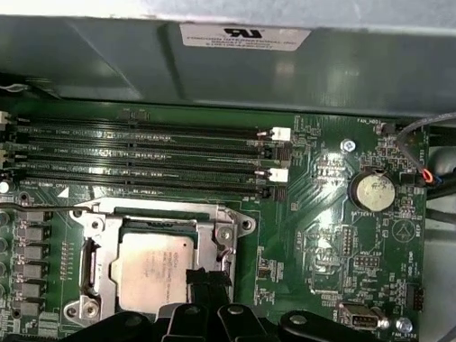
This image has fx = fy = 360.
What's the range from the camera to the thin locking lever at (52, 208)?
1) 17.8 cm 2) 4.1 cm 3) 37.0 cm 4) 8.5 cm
1) 17.8 cm
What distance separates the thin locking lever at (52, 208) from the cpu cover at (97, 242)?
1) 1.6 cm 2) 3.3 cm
2) 3.3 cm
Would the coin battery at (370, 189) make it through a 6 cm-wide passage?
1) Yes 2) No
1) Yes
